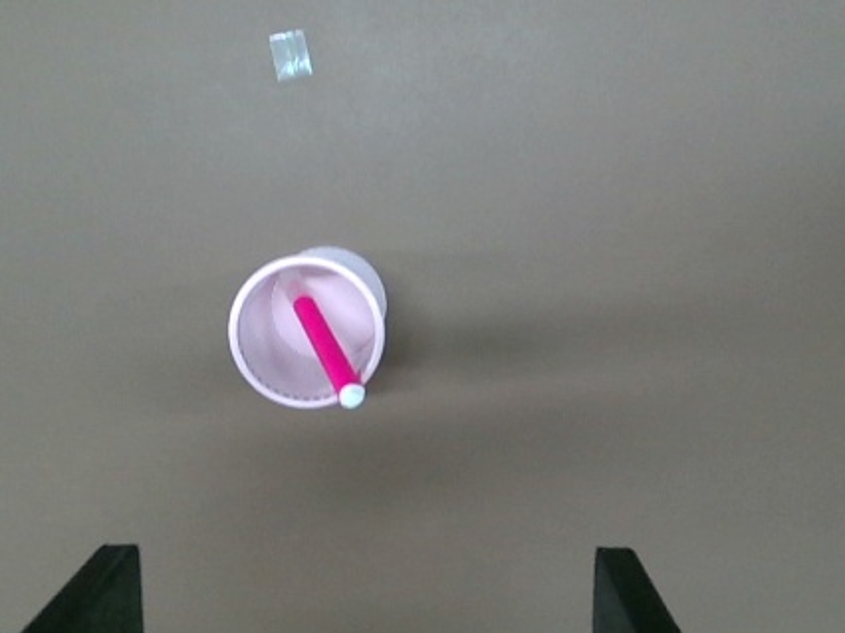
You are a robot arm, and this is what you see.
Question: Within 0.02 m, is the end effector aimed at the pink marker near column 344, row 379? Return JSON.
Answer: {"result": false}

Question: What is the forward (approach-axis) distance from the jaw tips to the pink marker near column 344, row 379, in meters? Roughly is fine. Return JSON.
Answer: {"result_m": 0.28}

